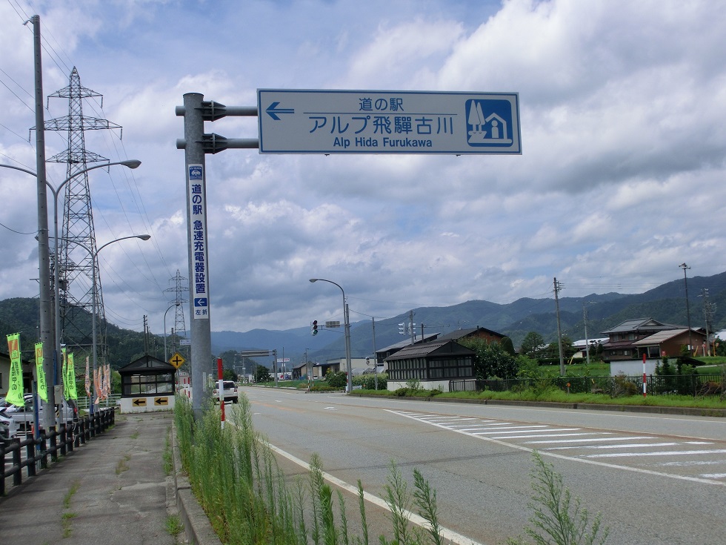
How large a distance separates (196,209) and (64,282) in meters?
35.1

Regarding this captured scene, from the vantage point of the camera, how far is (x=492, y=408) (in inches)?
1061

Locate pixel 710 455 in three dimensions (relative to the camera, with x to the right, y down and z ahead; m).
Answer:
(5.56, 2.93, 10.70)

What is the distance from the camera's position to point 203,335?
10.8 m

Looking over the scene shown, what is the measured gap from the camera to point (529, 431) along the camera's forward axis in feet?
51.9

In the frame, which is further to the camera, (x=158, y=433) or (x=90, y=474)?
(x=158, y=433)

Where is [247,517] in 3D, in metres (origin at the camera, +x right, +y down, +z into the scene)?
(-0.95, 2.03, 5.52)

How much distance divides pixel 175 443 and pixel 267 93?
9.52m

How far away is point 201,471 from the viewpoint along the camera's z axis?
26.6 feet

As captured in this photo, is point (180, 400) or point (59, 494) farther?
point (180, 400)

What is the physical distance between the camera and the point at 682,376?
22.3m

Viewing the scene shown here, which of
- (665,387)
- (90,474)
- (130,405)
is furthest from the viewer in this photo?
(130,405)

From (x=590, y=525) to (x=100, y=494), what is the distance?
7710mm

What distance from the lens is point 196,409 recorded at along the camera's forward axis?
35.7 feet

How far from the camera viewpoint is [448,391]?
43344mm

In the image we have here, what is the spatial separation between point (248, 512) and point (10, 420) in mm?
27266

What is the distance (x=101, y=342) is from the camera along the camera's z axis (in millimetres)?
50656

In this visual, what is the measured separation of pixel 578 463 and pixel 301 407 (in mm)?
25966

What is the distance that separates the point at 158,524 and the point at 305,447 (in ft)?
24.1

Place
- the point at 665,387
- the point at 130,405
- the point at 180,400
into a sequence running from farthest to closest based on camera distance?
the point at 130,405 → the point at 665,387 → the point at 180,400

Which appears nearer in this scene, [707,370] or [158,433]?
[158,433]

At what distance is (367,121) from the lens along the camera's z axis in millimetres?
10914

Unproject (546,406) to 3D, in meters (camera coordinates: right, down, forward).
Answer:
(7.13, 5.21, 25.97)
